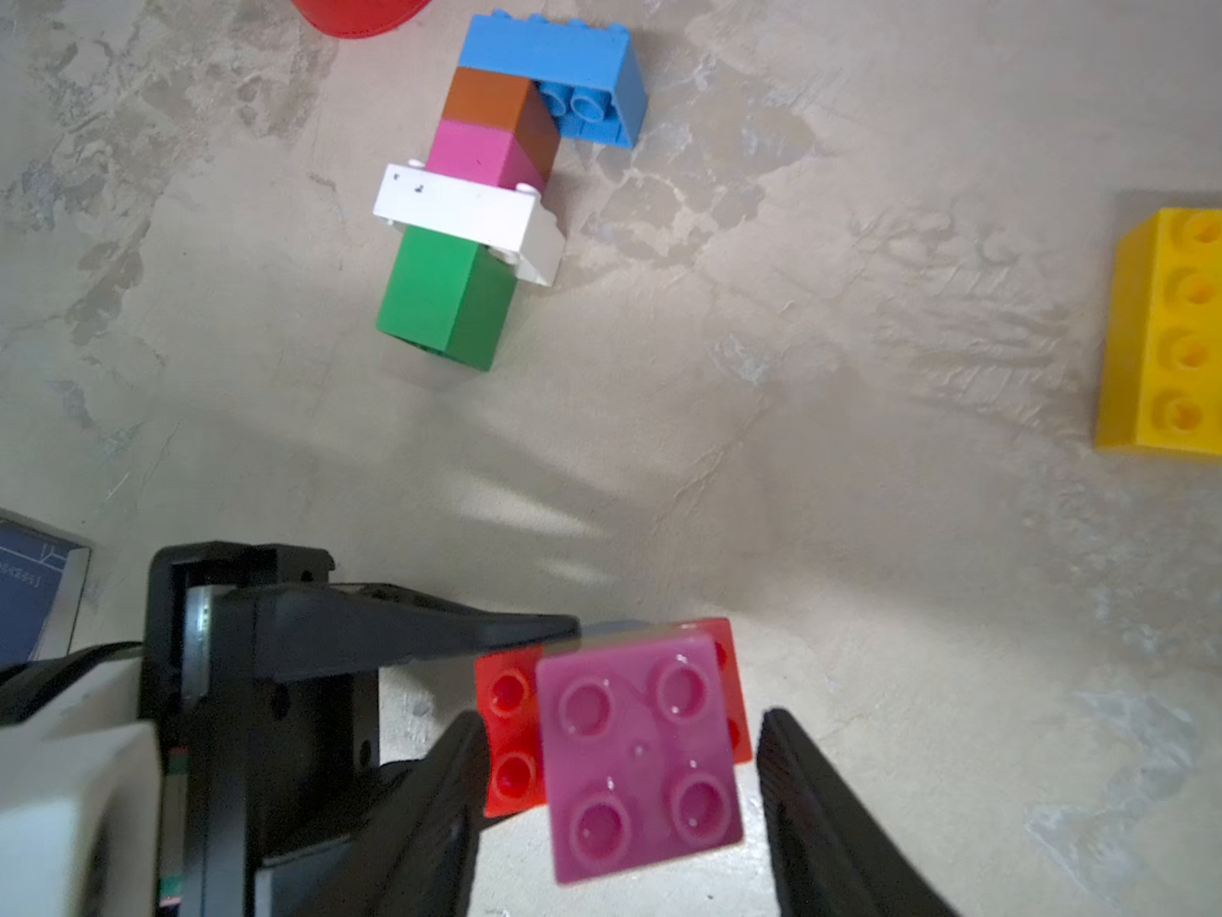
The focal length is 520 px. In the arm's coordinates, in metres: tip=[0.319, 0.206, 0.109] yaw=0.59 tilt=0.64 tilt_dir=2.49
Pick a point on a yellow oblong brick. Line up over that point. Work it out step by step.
Yellow oblong brick: at (1200, 334)
Where the gripper would land: (625, 748)
Offset right in the image ≈ 0.146 m
Offset up in the image ≈ 0.089 m
Image right, in the arm's axes = (cos(yaw), sin(yaw)) = (cos(0.59), sin(0.59)) = (0.831, 0.556)
Image up, in the arm's axes = (-sin(yaw), cos(yaw)) = (-0.556, 0.831)
Move = offset right * image right + offset up * image up = 0.146 * (0.831, 0.556) + 0.089 * (-0.556, 0.831) = (0.072, 0.155) m
New position = tip + move = (0.319, 0.206) + (0.072, 0.155) = (0.391, 0.361) m
Distance to move = sqrt(0.072^2 + 0.155^2) = 0.171 m
Lined up to begin with (within 0.02 m)? 0.171 >= 0.02, so no
